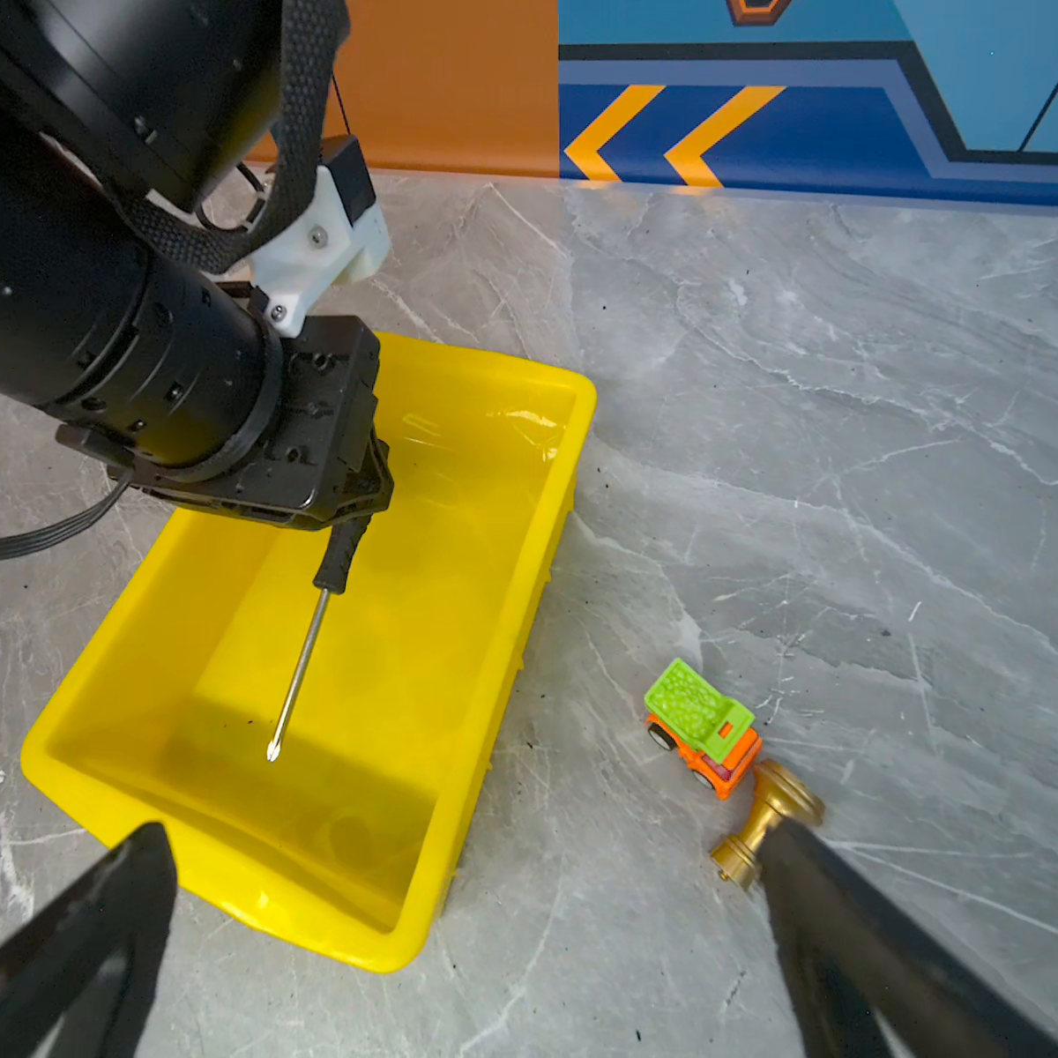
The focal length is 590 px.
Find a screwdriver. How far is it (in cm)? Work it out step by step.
Pixel: (342, 567)
Endpoints: (267, 760), (351, 519)
Apparent size = √((351 − 267)² + (760 − 519)²) = 255 px
Physical size ≈ 11.5 cm
Depth = focal length × physical size ÷ apparent size = 590 × 11.5 ÷ 255 = 26.6 cm
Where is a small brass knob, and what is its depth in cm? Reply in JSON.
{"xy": [783, 799], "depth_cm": 23.5}
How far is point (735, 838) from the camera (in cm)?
23.9
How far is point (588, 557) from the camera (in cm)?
32.6
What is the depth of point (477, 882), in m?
0.259
